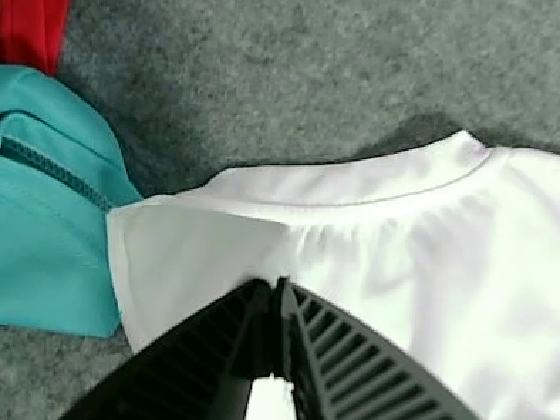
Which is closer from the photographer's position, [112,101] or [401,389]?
[401,389]

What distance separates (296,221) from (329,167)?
2.7 cm

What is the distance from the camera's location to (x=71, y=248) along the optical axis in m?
0.213

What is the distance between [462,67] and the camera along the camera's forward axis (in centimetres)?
27.4

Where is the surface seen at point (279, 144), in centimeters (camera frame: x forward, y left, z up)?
(25.4, 0.0, 2.6)

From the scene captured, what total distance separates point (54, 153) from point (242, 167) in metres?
0.070

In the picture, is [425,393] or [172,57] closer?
[425,393]

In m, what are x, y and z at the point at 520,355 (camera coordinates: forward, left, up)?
(0.264, -0.098, -0.059)

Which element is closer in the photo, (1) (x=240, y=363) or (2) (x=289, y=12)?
(1) (x=240, y=363)

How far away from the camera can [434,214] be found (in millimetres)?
253

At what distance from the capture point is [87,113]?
0.727 ft

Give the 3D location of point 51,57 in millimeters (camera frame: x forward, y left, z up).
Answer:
(231, 81, 54)

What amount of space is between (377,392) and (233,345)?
0.026 metres

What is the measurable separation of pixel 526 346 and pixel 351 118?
117 millimetres

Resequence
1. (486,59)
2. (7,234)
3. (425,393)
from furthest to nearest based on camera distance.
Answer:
(486,59) > (7,234) > (425,393)

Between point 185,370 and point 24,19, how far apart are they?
0.552 feet

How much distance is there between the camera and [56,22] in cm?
23.2

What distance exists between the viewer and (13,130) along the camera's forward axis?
210mm

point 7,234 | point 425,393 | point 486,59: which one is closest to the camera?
point 425,393

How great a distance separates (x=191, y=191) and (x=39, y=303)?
6.6 cm

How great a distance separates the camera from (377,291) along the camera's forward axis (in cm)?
25.1

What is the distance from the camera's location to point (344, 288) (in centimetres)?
24.9

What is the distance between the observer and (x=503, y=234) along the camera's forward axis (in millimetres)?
261
